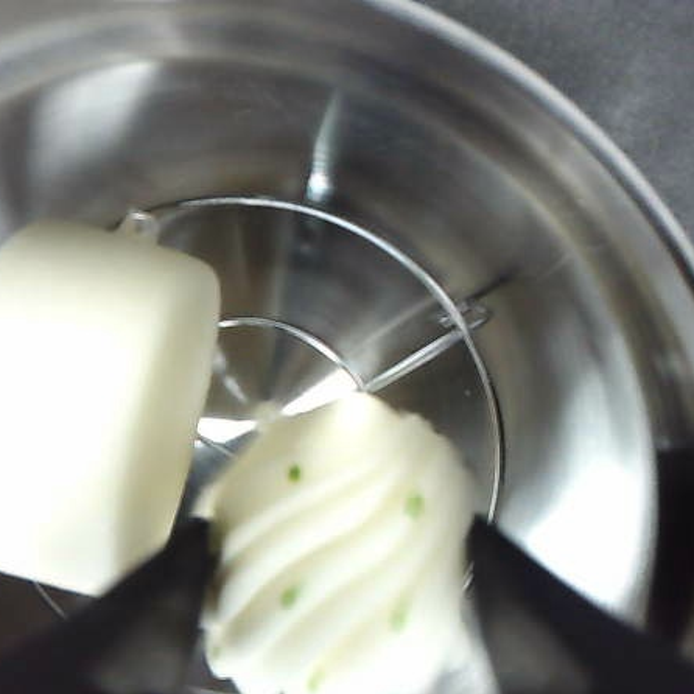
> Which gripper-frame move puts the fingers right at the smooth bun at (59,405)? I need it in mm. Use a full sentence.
In gripper coordinates, the offset from the fingertips to the smooth bun at (59,405) is 42 millimetres to the left, 30 millimetres up and 9 millimetres back.
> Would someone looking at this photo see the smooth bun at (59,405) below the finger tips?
No.
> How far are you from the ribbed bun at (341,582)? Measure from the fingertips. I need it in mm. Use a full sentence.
Distance from the claw tips to the ribbed bun at (341,582) is estimated at 13 millimetres.
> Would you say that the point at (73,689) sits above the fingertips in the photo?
No.
